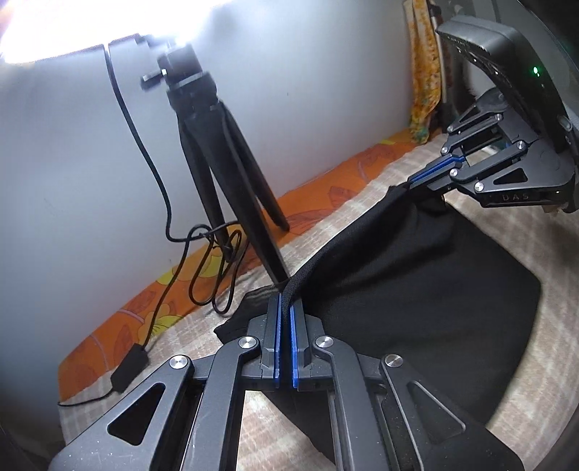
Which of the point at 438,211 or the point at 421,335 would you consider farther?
the point at 438,211

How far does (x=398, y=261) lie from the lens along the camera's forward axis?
0.15 meters

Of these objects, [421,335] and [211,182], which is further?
[211,182]

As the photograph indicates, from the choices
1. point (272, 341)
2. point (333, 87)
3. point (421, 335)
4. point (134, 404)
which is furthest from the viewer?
point (333, 87)

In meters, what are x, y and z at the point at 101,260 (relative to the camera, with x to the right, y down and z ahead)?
(-0.215, 0.022, 0.193)

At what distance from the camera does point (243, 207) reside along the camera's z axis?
0.493ft

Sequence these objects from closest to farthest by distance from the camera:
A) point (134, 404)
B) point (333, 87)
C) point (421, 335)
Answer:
point (134, 404), point (421, 335), point (333, 87)

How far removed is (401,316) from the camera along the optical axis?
13.2cm

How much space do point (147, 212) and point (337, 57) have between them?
307 mm

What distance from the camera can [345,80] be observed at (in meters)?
0.24

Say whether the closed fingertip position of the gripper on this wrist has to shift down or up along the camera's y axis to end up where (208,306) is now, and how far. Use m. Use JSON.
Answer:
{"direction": "down", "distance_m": 0.029}

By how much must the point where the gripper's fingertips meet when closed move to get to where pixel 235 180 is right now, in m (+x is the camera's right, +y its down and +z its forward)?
(-0.034, -0.075, 0.011)

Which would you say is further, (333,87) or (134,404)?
(333,87)

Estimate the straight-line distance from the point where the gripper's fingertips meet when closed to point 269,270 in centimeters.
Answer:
5.4

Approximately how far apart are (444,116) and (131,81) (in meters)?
0.52

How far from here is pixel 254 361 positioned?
0.07 metres

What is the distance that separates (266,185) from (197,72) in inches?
4.57

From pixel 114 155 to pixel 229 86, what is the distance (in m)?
0.13

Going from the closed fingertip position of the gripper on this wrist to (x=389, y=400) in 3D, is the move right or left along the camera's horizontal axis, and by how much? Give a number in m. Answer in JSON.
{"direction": "right", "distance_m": 0.032}

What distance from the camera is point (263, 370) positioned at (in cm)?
6.7

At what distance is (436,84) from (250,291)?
0.49 metres

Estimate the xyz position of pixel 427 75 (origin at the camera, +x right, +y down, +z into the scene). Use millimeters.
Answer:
(276, -327, 279)

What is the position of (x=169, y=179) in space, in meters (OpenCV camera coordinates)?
(-0.122, -0.065, 0.204)

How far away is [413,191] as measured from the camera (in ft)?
0.52

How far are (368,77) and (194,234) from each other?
0.33 meters

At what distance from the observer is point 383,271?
0.15 metres

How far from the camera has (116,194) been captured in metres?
0.17
